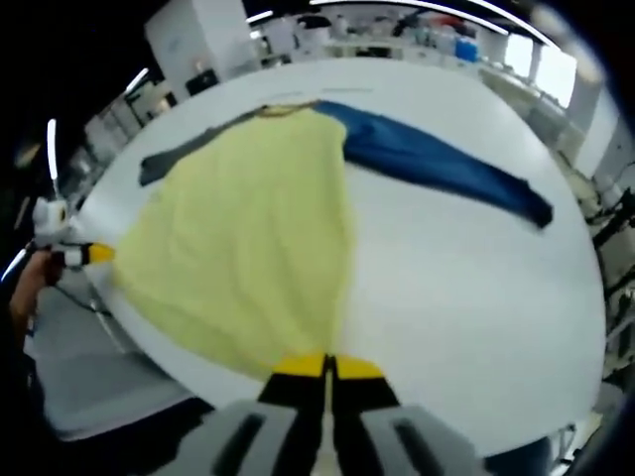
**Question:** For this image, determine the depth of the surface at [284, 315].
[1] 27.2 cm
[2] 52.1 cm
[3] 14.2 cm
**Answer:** 3

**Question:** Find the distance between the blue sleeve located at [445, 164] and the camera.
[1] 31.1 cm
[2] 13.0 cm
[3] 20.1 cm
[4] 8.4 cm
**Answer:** 3

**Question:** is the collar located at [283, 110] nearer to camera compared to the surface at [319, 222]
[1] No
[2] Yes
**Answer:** 1

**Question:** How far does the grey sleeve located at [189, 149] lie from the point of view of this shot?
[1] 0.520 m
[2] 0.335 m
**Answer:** 2

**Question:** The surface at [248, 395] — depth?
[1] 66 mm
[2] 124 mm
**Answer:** 2

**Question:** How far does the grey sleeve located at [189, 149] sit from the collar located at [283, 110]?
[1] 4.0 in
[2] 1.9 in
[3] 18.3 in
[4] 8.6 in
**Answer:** 4

